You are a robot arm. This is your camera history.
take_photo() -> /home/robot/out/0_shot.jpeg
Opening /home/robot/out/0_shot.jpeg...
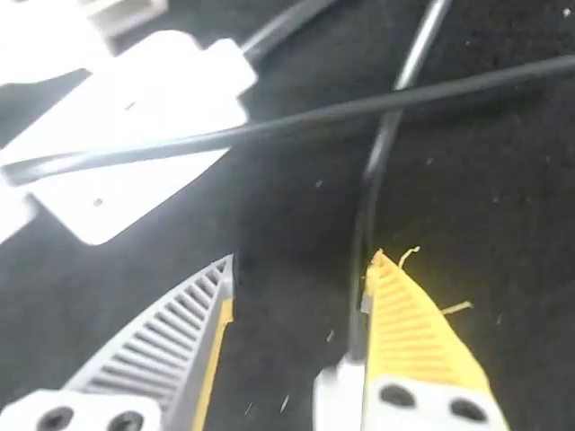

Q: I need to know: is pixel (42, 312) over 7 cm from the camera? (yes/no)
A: yes
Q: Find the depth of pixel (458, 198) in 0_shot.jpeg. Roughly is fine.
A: approx. 13 cm
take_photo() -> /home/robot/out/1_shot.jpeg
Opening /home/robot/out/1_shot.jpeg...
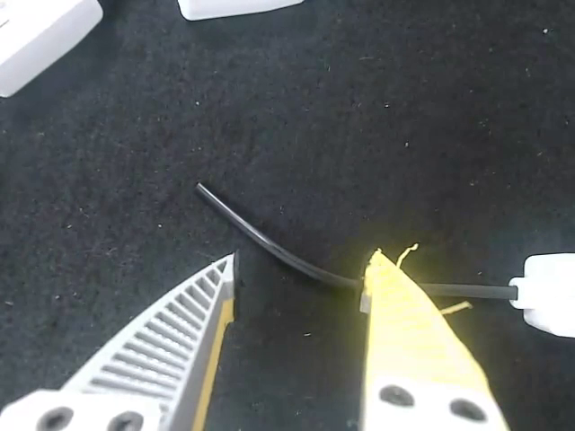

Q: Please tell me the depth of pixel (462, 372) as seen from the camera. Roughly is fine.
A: approx. 8 cm
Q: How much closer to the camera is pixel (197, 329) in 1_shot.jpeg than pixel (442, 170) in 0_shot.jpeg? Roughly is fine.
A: 3 cm
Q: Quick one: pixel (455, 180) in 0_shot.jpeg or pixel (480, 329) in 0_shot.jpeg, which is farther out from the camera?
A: pixel (480, 329) in 0_shot.jpeg
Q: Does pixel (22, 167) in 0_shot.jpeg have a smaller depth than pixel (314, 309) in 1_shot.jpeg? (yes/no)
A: yes
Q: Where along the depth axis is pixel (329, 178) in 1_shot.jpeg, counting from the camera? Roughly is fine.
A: approx. 16 cm
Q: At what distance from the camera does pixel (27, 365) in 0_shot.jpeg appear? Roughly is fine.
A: approx. 14 cm
